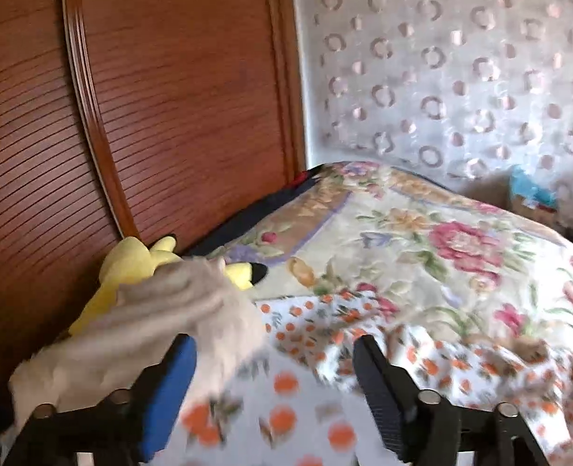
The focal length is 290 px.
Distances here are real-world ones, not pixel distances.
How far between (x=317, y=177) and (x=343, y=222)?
0.310 m

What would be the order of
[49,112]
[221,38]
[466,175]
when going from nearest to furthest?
[49,112]
[221,38]
[466,175]

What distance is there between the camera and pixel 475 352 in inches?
19.29

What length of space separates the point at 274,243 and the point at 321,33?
1.506 metres

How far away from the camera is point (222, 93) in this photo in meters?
0.828

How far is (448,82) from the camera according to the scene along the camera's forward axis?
1.258m

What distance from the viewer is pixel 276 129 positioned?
1082mm

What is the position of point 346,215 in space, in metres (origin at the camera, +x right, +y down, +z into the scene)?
(0.192, -0.059, 0.924)

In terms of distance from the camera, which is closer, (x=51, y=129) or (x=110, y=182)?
(x=51, y=129)

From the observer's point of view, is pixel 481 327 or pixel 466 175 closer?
pixel 481 327

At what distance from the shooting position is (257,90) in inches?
36.89

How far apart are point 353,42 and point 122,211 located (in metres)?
1.568

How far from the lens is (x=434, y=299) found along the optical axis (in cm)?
63.1

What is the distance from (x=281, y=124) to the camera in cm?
109.6

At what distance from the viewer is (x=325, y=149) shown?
1925 mm

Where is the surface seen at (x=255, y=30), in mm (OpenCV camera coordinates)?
(-97, -710, 829)

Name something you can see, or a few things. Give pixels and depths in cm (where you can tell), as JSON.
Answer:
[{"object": "flowered quilt", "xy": [441, 246], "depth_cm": 80.6}, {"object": "garment", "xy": [164, 326]}, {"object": "plush", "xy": [130, 270]}]

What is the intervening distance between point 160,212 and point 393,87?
1430 mm
